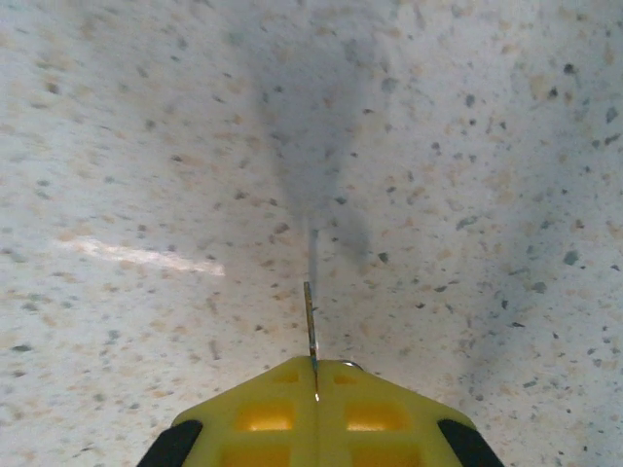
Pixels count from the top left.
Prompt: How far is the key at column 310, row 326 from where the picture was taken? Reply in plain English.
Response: Around 10.1cm.

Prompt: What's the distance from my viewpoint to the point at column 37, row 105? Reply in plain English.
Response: Its depth is about 8.5cm.

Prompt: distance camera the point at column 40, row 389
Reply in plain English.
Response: The point at column 40, row 389 sits about 11.1cm away.

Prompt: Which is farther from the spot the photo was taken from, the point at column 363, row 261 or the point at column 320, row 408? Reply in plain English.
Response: The point at column 363, row 261.

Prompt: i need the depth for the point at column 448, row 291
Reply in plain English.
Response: Roughly 9.8cm.

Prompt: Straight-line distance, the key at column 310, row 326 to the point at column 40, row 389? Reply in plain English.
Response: Around 8.3cm, point to point.

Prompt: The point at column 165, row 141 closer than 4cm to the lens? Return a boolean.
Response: False

